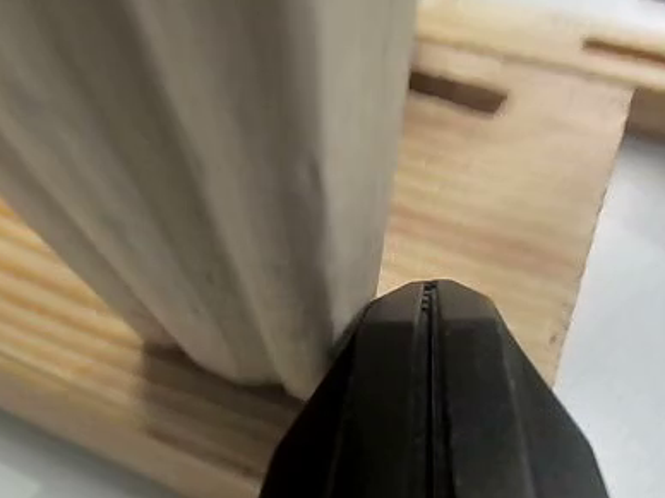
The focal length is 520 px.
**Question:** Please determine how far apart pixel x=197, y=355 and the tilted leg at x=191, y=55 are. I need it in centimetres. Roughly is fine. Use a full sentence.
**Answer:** Pixel x=197, y=355 and the tilted leg at x=191, y=55 sit about 5 centimetres from each other.

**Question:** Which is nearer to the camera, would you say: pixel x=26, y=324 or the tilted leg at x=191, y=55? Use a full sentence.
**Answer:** In this photo, of pixel x=26, y=324 and the tilted leg at x=191, y=55, the one closer to the camera is the tilted leg at x=191, y=55.

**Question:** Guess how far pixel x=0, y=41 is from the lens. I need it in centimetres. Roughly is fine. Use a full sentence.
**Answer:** In camera coordinates, pixel x=0, y=41 has a depth of 5 centimetres.

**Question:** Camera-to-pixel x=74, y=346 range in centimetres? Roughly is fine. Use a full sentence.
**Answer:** The distance from the camera to pixel x=74, y=346 is 10 centimetres.

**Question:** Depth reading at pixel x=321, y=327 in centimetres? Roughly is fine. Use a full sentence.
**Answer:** Measured from the camera, pixel x=321, y=327 is 8 centimetres away.

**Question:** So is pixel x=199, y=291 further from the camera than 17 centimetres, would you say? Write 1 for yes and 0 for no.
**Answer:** 0

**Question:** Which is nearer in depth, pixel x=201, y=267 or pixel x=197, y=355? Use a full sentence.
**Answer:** Of pixel x=197, y=355 and pixel x=201, y=267, the one nearer the lens is pixel x=201, y=267.

